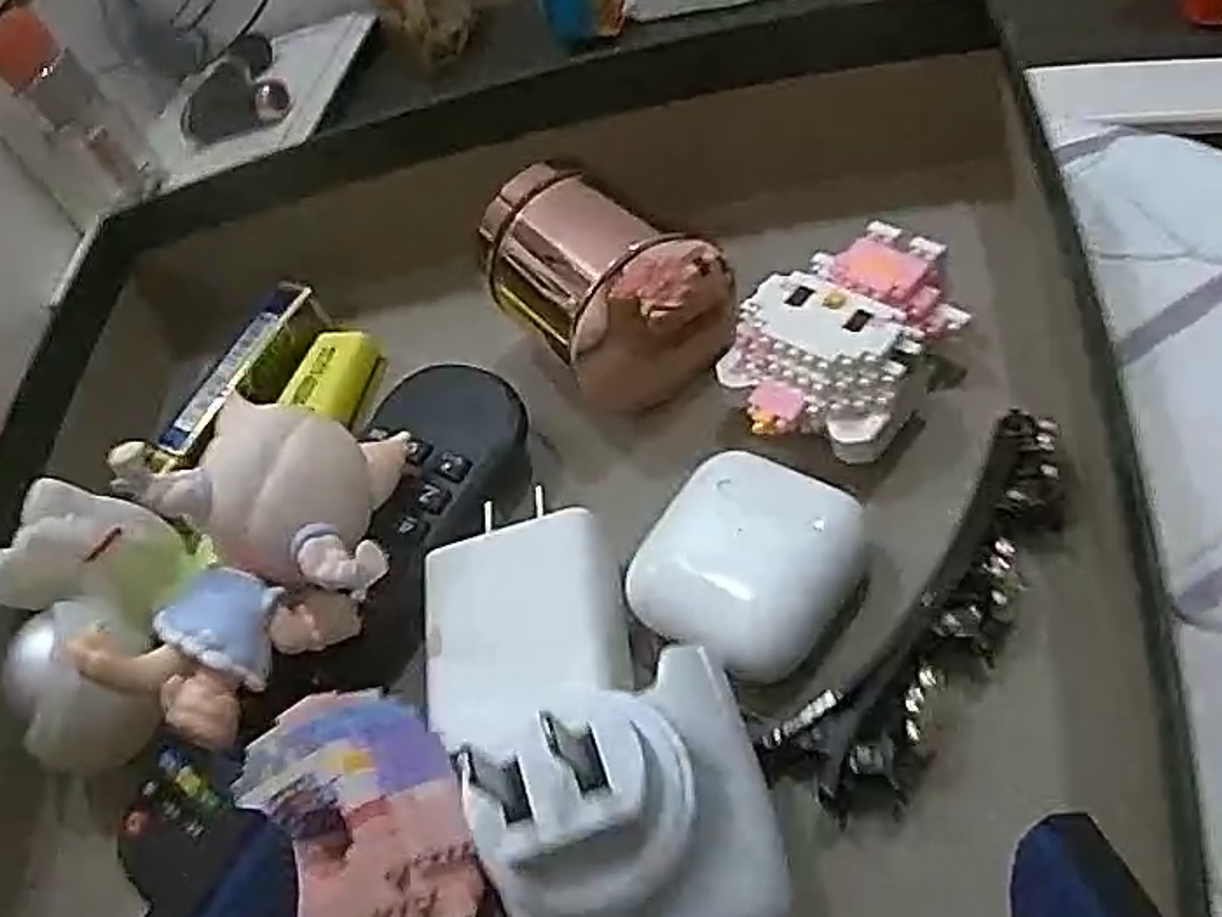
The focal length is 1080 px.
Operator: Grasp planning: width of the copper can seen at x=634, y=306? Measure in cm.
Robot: About 3.7 centimetres
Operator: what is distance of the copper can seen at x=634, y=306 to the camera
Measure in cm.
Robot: About 24.0 centimetres
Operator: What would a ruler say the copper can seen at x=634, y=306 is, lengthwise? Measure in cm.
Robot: About 6.6 centimetres
